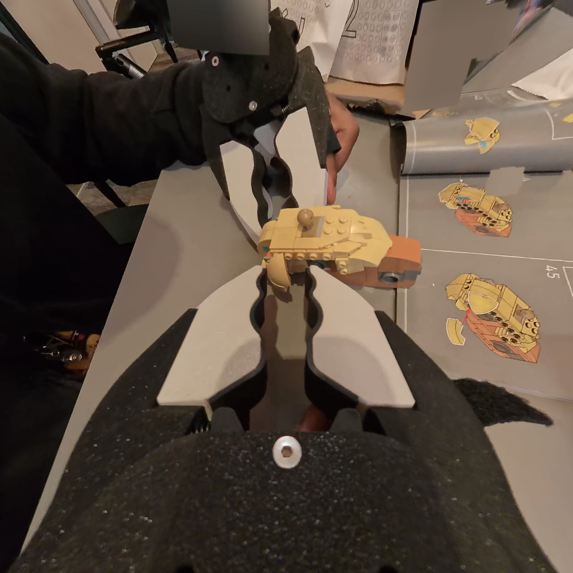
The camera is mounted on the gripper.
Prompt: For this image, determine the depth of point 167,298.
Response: 21.0 centimetres

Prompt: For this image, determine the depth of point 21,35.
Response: 50.1 centimetres

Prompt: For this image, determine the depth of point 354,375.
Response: 7.0 centimetres

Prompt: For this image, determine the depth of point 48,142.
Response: 26.9 centimetres

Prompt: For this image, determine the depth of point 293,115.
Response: 16.2 centimetres

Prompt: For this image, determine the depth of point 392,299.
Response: 17.6 centimetres

